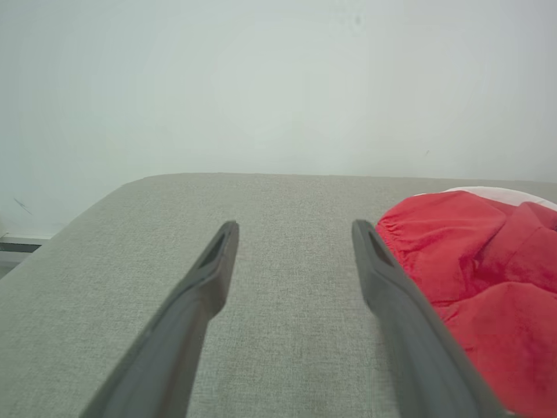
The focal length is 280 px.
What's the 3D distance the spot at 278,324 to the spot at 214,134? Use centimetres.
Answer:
Roughly 52.5 cm.
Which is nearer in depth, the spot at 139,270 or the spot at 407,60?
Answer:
It looks like the spot at 139,270 is nearer.
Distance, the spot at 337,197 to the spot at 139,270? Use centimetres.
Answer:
approx 26.4 cm
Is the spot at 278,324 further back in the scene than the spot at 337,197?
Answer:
no
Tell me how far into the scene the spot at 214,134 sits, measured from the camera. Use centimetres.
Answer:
Looks like 66.1 cm.
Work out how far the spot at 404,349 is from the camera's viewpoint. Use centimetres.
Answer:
The camera is 6.6 cm from the spot at 404,349.
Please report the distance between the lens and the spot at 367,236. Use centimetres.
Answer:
10.1 cm, roughly.
